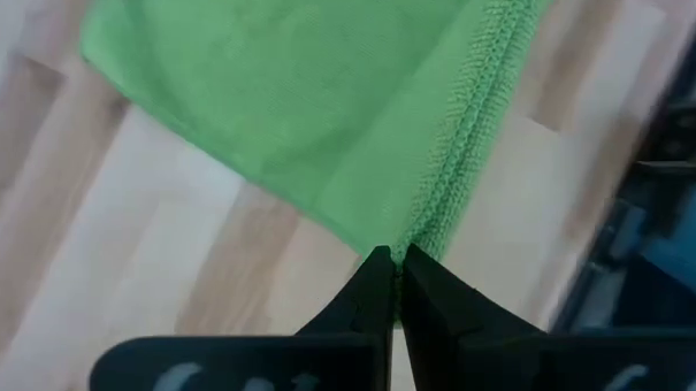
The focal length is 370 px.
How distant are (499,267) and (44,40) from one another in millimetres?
335

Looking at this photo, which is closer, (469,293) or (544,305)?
(469,293)

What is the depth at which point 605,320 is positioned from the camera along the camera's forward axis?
24.5cm

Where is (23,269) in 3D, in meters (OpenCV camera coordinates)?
(-0.211, 0.048, 0.246)

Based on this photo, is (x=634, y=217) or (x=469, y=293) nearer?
(x=469, y=293)

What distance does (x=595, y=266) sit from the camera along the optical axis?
0.248 metres

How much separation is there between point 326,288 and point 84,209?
166 mm

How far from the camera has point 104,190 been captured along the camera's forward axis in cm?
24.6

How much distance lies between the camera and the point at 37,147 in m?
0.245

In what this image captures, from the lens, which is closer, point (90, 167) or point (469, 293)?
point (469, 293)

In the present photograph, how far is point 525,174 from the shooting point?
253 millimetres

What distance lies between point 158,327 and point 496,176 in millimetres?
249

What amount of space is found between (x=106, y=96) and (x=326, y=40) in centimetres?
14.7

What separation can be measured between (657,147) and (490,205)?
110mm

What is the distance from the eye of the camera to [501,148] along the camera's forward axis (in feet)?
0.827

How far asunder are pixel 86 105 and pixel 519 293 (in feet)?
1.035

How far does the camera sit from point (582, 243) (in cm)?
25.4

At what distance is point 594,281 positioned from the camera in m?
0.247

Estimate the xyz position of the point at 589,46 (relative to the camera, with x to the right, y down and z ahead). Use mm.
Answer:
(168, -104, 252)

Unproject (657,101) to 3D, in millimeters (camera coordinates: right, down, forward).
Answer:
(219, -66, 254)

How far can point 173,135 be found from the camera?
24.6 centimetres
